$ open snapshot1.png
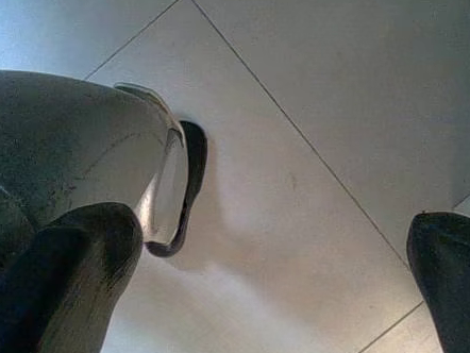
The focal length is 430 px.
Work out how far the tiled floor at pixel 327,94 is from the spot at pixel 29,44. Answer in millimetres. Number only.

412

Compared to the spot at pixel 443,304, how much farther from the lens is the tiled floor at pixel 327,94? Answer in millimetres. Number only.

520

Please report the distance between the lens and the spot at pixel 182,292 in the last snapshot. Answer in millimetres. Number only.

631

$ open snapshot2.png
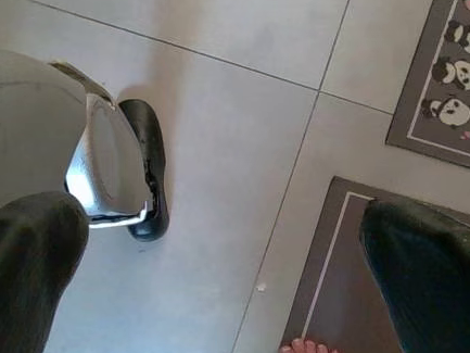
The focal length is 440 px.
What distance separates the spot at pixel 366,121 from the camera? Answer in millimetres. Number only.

612

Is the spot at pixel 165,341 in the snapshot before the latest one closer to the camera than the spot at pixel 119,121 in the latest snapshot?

no

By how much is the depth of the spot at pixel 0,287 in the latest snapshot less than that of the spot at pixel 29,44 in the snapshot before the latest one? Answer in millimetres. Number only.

524

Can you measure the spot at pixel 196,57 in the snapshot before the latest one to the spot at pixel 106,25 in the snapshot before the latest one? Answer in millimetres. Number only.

127

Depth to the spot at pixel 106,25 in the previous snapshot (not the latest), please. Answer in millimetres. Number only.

582

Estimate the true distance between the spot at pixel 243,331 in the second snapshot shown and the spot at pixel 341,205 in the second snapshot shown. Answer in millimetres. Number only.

229

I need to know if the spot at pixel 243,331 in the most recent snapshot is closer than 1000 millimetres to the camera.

yes

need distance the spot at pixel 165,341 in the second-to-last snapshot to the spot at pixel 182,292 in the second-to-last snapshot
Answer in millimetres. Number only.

81

